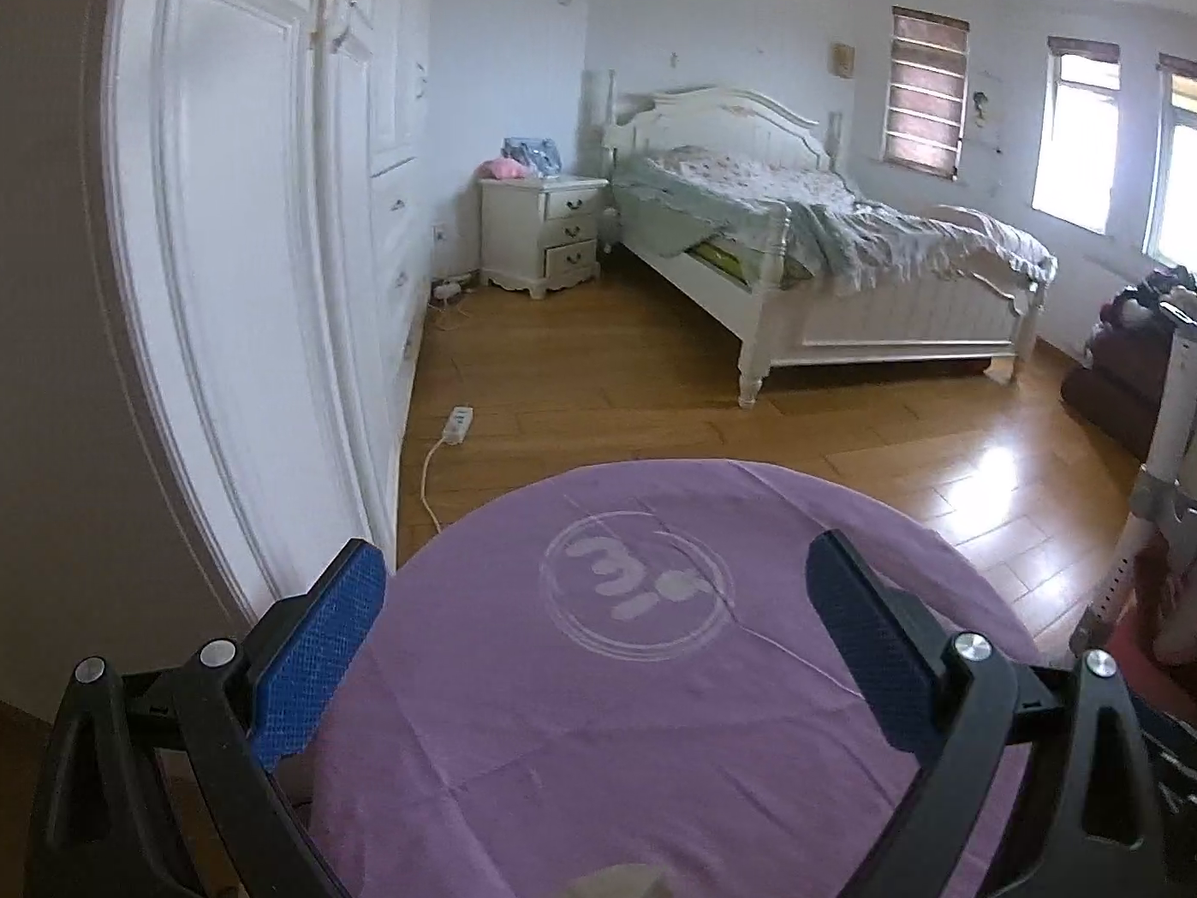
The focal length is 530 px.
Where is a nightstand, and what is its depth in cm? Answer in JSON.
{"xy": [544, 234], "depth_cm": 255.6}
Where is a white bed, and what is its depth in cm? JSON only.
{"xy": [822, 252], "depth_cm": 158.1}
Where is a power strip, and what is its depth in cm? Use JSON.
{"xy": [458, 425], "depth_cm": 157.7}
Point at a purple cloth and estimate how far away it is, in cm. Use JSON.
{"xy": [651, 722], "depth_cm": 28.8}
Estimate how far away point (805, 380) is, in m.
2.027
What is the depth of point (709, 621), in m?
0.365
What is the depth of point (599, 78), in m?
2.972
